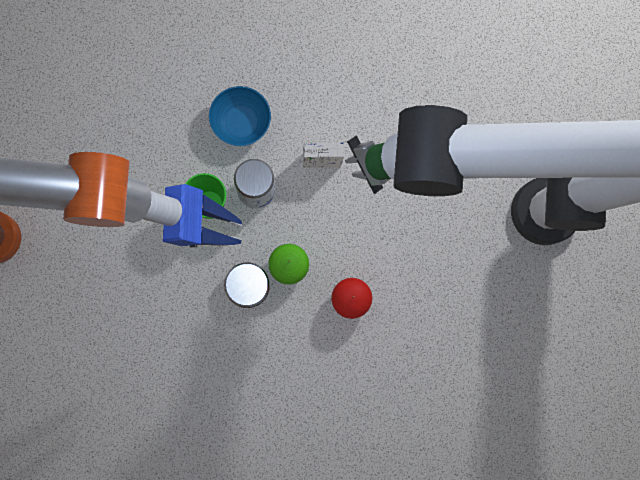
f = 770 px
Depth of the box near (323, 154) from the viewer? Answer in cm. 144
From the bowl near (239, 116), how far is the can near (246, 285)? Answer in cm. 34
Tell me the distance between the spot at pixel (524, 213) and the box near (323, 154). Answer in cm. 41
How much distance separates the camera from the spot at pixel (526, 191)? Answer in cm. 149
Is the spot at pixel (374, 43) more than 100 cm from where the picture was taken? Yes.
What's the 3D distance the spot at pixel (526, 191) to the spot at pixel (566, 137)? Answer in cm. 47
